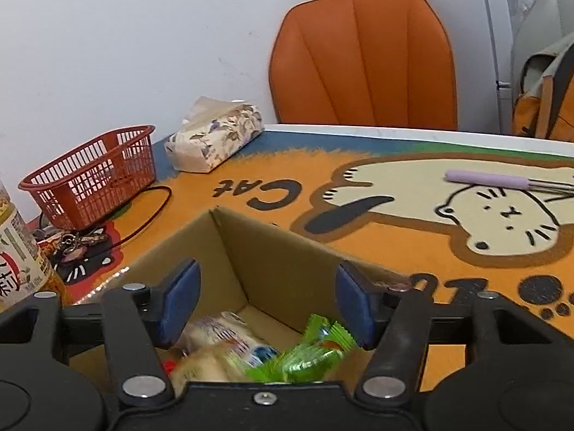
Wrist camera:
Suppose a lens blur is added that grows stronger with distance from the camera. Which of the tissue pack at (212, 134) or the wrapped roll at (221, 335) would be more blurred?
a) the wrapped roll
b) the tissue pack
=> b
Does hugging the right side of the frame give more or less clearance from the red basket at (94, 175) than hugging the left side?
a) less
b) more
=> b
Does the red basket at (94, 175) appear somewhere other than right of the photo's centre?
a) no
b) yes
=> b
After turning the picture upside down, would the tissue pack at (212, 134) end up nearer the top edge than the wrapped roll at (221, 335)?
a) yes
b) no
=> b
